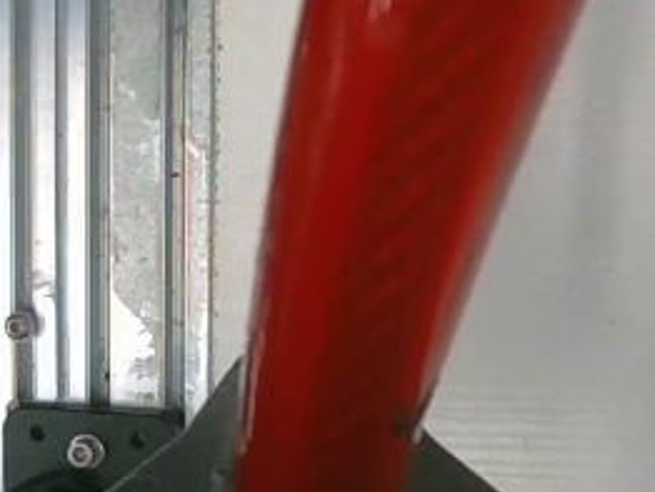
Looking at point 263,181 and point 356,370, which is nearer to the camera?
point 356,370

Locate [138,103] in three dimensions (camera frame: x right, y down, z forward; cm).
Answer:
(-7.0, -5.3, 36.1)

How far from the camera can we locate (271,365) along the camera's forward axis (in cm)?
6.5

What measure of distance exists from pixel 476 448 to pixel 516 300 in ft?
0.178

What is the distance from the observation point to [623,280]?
33.2cm

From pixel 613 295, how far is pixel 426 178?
29.4 centimetres

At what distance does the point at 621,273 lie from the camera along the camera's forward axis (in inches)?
13.06

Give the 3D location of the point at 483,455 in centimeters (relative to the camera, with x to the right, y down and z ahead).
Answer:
(5.5, 7.4, 34.4)

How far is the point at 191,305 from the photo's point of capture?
1.186ft

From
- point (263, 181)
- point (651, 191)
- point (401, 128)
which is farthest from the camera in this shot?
point (263, 181)

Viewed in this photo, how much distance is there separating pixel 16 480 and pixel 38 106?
144mm

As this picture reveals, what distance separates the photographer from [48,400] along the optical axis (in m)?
0.374

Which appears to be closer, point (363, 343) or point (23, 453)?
point (363, 343)

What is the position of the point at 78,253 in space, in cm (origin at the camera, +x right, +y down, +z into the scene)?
(-9.4, 0.3, 36.8)

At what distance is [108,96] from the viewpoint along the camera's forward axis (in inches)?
14.27

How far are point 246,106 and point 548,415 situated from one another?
6.02 inches

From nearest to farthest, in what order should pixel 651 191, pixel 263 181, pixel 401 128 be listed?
pixel 401 128 < pixel 651 191 < pixel 263 181

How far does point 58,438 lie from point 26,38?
0.153 meters

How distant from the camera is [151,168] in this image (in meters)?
0.362

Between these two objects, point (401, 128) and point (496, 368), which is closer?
point (401, 128)

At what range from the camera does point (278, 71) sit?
0.348 m

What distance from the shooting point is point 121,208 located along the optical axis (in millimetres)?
364

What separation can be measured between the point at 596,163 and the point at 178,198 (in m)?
0.149
